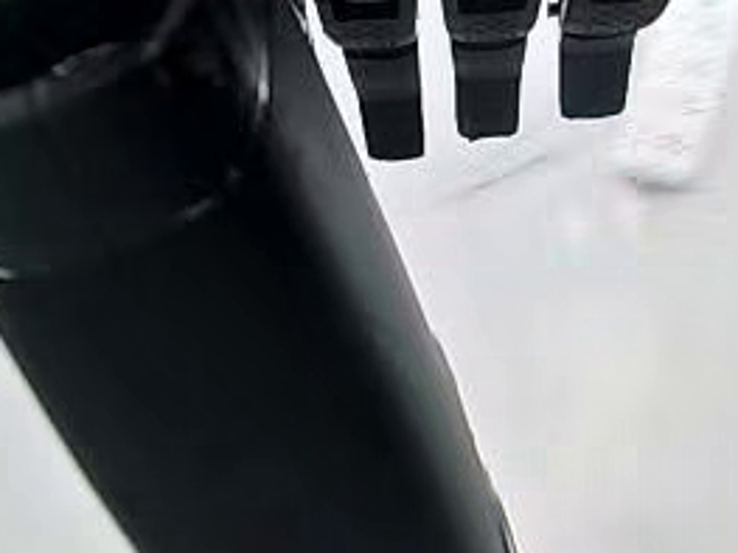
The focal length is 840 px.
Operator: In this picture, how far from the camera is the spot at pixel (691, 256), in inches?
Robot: That's 26.3 in.
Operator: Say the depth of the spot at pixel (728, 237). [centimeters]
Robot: It's roughly 66.5 cm from the lens.
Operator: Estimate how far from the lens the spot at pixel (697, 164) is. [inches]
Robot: 27.0 in, roughly.
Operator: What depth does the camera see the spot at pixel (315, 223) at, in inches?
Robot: I'd say 2.2 in.
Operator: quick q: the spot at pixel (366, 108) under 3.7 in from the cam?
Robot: No.
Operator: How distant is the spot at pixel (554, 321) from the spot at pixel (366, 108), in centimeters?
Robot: I'd say 52.2 cm.
